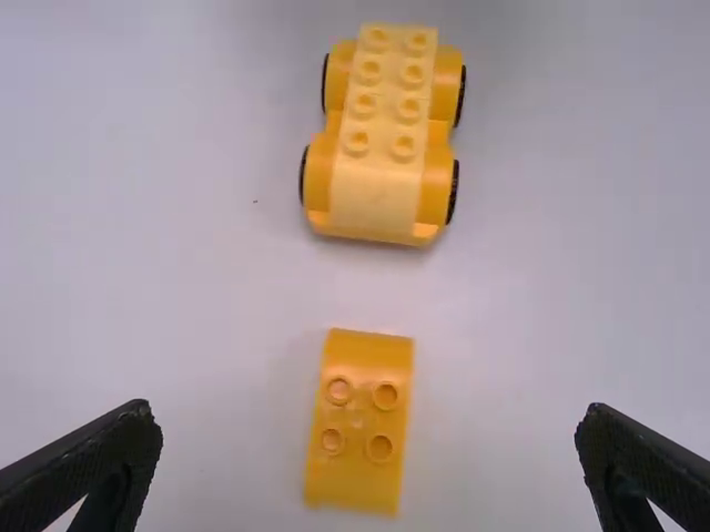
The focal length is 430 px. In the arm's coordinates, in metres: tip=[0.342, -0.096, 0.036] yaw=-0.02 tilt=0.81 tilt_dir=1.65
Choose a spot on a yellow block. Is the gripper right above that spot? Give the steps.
Yellow block: at (358, 435)
Spot straight below the gripper: (383, 427)
Gap right in the image ≈ -0.008 m
Gap up in the image ≈ -0.002 m
Image right, in the arm's axes = (cos(yaw), sin(yaw)) = (cos(-0.02), sin(-0.02)) = (1.000, -0.020)
Image up, in the arm's axes = (-sin(yaw), cos(yaw)) = (0.020, 1.000)
Move = gap right × image right + gap up × image up = -0.008 × (1.000, -0.020) + (-0.002) × (0.020, 1.000) = (-0.008, -0.002) m
New position = tip + move = (0.342, -0.096) + (-0.008, -0.002) = (0.334, -0.098) m
Length of the move = √((-0.008)² + (-0.002)²) = 0.008 m
Lined up (within 0.02 m)? 0.008 < 0.02, so yes
